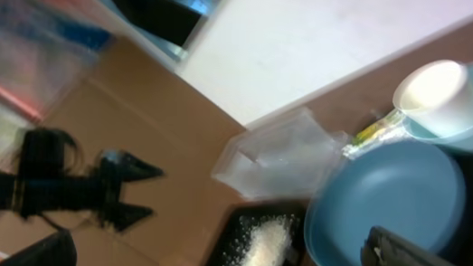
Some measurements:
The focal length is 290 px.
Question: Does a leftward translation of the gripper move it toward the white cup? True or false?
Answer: False

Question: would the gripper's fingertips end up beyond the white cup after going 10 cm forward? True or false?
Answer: False

